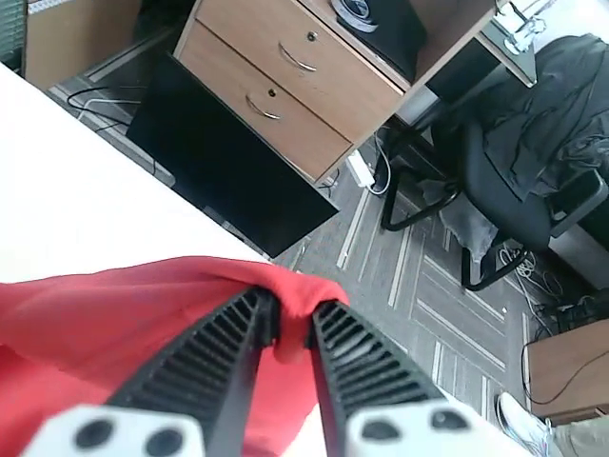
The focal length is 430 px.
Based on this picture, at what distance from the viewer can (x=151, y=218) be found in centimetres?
34.6

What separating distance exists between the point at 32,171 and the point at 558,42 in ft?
5.742

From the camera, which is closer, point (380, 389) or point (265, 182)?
point (380, 389)

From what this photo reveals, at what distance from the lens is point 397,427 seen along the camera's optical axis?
76mm

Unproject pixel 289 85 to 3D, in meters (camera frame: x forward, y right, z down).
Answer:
(1.099, -0.061, -0.368)

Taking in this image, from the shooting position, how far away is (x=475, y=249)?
6.127 feet

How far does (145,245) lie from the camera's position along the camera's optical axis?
0.331 m

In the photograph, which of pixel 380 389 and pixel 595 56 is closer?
pixel 380 389

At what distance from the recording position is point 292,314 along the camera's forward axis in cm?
12.5

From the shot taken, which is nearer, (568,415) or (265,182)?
(265,182)

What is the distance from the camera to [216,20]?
3.484 ft

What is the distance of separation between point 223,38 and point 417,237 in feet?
3.467

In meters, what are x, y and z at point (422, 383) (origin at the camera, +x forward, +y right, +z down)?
(0.090, 0.023, 0.032)

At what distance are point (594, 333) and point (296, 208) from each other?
123.2cm

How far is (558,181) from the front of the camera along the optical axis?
1624mm

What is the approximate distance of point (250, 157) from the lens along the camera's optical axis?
39.57 inches

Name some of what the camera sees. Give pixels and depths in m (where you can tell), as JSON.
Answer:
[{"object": "red shirt", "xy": [114, 315]}, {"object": "chair", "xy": [493, 188], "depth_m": 1.407}]

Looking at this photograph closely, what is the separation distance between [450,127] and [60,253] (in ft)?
5.285
